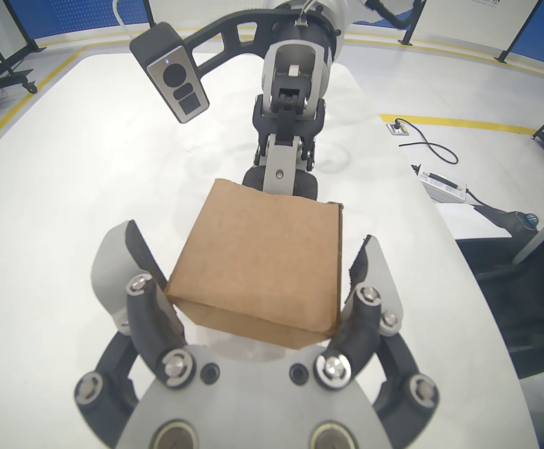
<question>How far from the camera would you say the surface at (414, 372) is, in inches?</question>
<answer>The range from the camera to the surface at (414, 372) is 2.7 in.</answer>
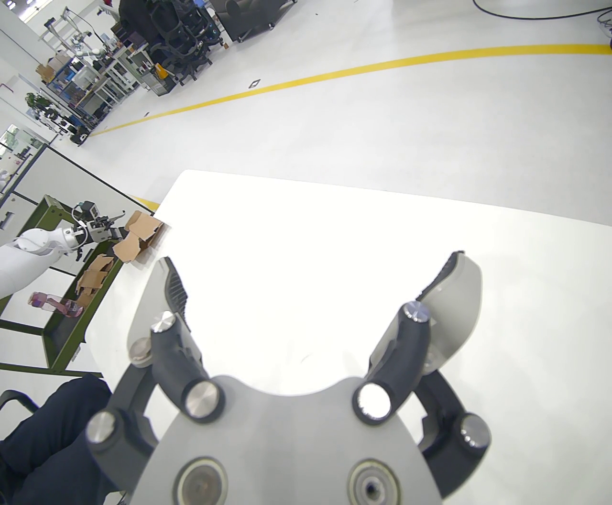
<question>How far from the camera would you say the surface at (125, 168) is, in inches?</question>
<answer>The range from the camera to the surface at (125, 168) is 106.2 in.</answer>
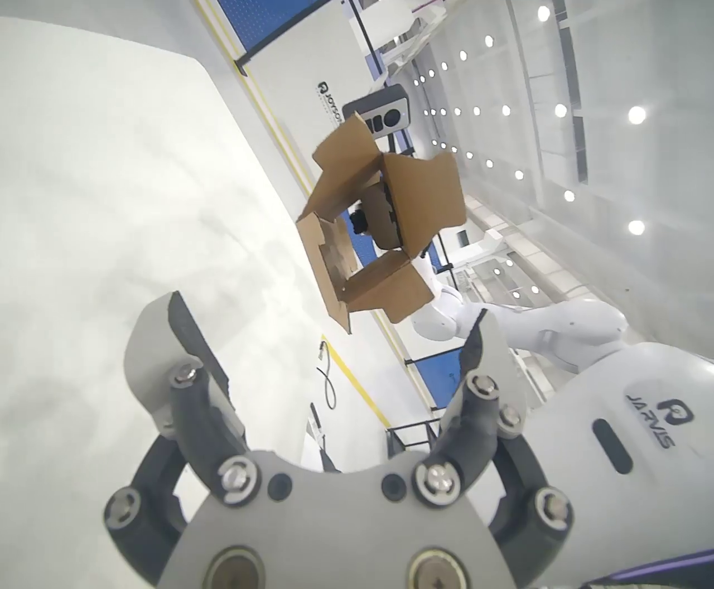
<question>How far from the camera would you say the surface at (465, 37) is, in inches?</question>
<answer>The range from the camera to the surface at (465, 37) is 175.7 in.</answer>
